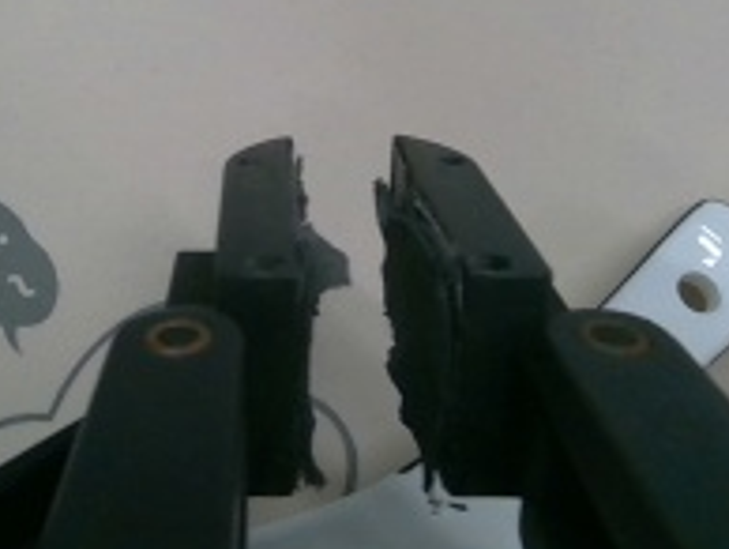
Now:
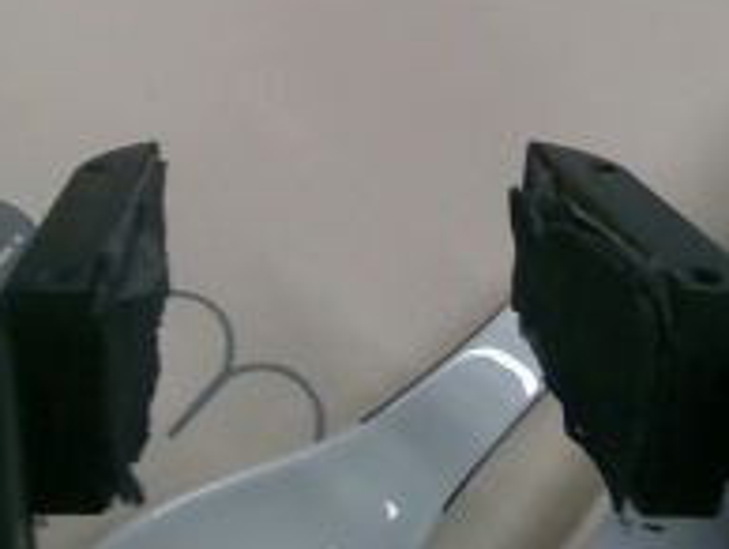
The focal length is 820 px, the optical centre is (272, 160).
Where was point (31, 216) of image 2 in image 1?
[18, 212]
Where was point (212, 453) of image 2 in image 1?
hidden
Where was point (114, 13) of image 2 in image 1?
out of view
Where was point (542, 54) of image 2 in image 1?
[620, 16]
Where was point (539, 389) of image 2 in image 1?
hidden
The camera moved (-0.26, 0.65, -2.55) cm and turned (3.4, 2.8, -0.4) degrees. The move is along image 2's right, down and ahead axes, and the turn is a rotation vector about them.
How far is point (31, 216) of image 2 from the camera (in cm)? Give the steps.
Match in image 1: (18, 212)
Lens distortion: small
Corrected for the turn = (18, 212) rotated by (-3.4, -2.8, 0.4) degrees = (-29, 260)
Disparity in x = -29 - 31 = -60 px
Pixels from centre = -29 - 272 = -301 px
Depth = (focal length * move right - pixels from centre * move ahead) / disparity = (820 * (-0.26) - (-301) * (-2.55)) / (-60) = (-213.2 - 767.55) / (-60) = -980.75 / (-60) = 16.3 cm
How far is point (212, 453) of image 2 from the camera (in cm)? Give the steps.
Match in image 1: hidden, so can't triangulate
Estimated depth: about 14.7 cm
